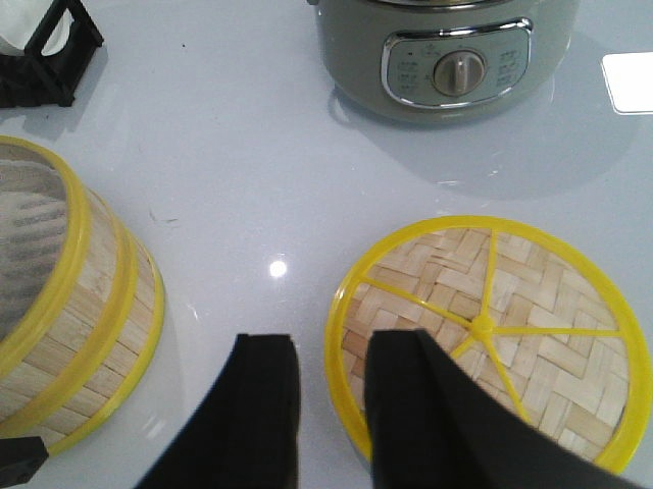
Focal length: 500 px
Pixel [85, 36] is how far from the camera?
Around 622mm.
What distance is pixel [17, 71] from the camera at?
Around 575mm.
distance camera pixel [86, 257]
Around 325mm.
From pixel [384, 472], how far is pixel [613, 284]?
Around 353mm.
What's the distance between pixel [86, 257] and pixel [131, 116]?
Around 290mm.
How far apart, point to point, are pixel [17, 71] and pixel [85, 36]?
Around 93mm.
